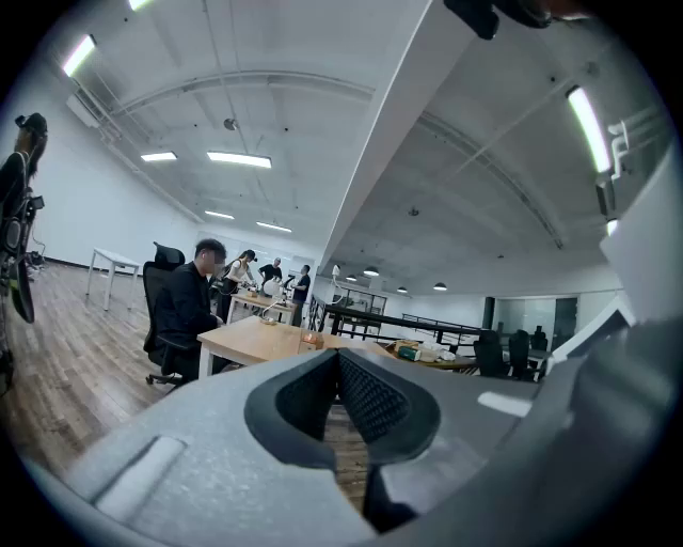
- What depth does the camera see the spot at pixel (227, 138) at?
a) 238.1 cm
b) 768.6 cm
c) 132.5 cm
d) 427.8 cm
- a
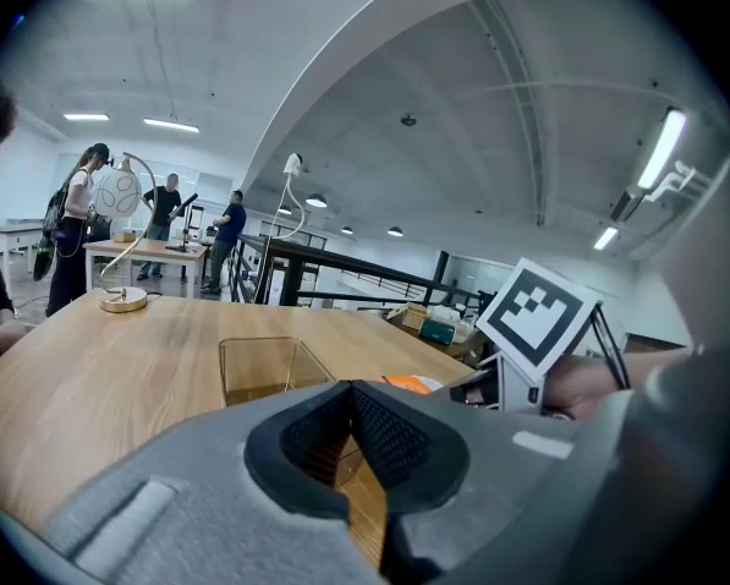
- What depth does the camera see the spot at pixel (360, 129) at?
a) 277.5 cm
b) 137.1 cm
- a
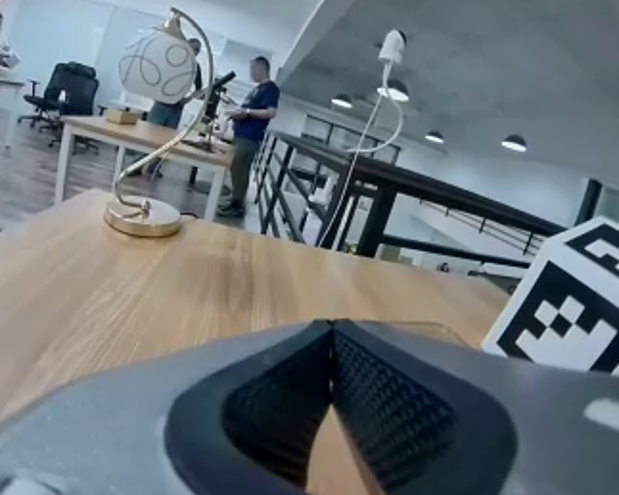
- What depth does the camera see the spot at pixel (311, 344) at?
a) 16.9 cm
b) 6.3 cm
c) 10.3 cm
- c
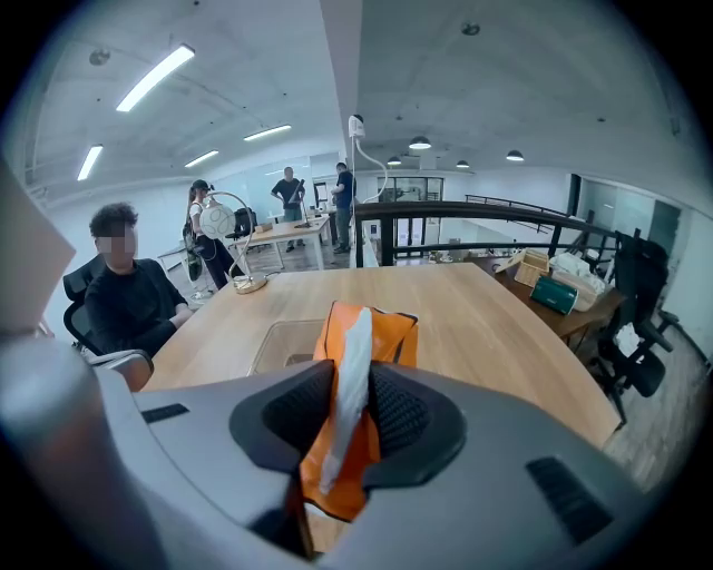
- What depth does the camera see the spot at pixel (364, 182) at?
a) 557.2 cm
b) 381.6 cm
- a
